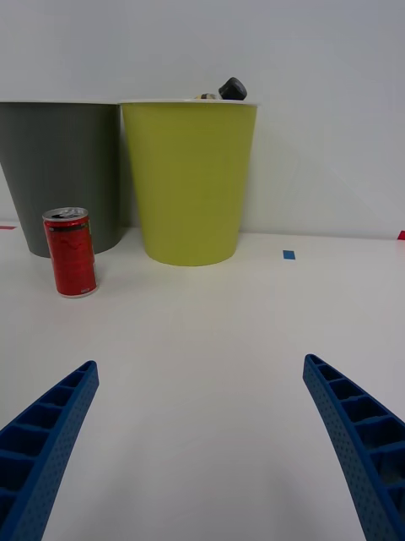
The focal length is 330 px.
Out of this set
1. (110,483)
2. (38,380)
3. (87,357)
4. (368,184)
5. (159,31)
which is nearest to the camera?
(110,483)

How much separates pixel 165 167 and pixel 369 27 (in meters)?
0.385

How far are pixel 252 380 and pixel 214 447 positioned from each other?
76 millimetres

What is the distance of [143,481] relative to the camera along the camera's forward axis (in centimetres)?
21.6

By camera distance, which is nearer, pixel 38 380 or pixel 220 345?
pixel 38 380

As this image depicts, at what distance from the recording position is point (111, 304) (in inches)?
16.20

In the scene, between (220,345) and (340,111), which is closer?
(220,345)

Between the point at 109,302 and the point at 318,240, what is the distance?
41.0cm

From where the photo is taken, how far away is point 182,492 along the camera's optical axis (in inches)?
8.27

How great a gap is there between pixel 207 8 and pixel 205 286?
0.436 metres

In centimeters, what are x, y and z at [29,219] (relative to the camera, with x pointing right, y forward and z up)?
(-26.6, 51.0, 8.0)

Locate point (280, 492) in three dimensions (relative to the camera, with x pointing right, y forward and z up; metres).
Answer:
(0.051, 0.211, -0.142)

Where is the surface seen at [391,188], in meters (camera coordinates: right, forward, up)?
(0.348, 0.600, 0.152)

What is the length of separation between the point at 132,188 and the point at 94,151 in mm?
174

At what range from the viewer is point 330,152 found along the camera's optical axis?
584mm

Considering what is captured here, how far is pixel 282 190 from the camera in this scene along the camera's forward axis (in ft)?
2.047

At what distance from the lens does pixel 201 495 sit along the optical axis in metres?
0.208

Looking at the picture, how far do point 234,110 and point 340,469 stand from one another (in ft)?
1.279

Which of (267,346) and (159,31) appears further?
(159,31)

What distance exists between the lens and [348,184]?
605 mm

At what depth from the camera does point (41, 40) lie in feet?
1.850

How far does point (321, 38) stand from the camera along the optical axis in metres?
0.511

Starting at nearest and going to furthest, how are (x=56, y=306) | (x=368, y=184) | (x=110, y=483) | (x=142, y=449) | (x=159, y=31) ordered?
(x=110, y=483) < (x=142, y=449) < (x=56, y=306) < (x=159, y=31) < (x=368, y=184)
